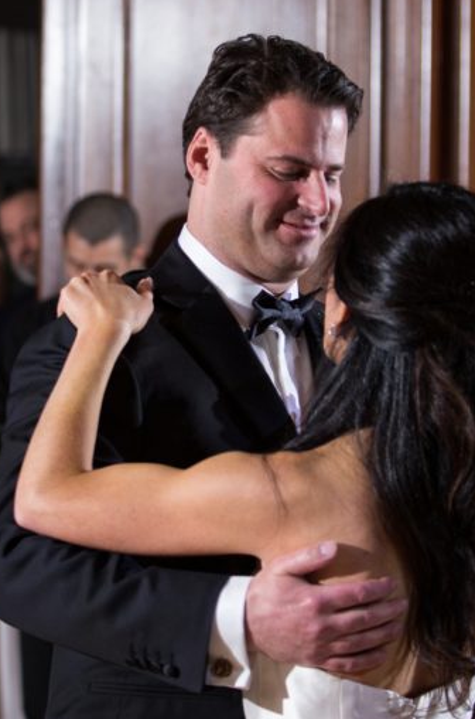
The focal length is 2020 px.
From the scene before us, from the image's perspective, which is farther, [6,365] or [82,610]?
[6,365]

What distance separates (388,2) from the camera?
15.1 ft

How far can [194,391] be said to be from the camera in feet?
6.90

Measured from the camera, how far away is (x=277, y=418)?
6.95 ft

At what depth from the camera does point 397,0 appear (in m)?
4.62

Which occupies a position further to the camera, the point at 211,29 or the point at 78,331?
the point at 211,29

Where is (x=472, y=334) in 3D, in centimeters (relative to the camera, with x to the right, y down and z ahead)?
(22, -2, 189)

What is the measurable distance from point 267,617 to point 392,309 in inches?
12.2

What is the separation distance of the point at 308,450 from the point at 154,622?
22cm

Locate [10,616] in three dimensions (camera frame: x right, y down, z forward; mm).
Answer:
(-222, 251, 2004)

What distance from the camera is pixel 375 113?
182 inches

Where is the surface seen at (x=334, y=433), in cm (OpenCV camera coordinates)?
(9, 7, 191)

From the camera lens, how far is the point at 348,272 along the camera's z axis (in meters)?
1.88

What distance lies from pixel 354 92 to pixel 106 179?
9.21 feet

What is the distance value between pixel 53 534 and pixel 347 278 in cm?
38

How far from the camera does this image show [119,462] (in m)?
2.08

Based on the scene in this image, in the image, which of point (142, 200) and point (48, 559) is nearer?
point (48, 559)

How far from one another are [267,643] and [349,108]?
0.55 metres

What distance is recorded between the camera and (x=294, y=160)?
201 cm

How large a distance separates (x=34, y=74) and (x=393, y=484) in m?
9.47

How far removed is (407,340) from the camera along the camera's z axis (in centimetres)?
186
